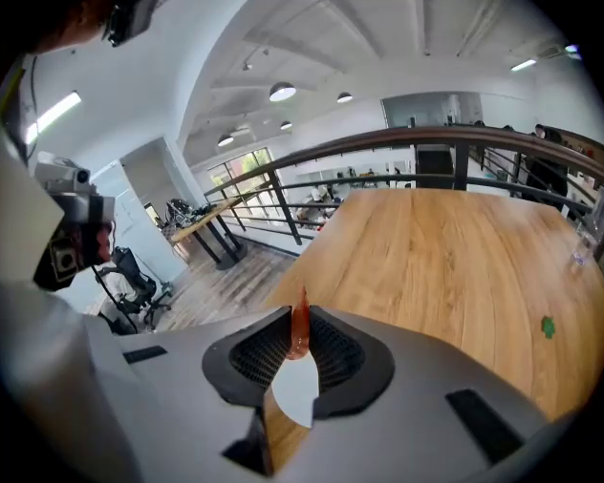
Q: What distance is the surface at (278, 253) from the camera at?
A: 5.8 feet
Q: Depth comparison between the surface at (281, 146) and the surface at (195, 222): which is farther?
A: the surface at (281, 146)
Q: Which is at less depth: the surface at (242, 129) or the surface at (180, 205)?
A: the surface at (180, 205)
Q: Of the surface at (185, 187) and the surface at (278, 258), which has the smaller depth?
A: the surface at (278, 258)
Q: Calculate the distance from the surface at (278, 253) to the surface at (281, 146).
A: 21.0 feet
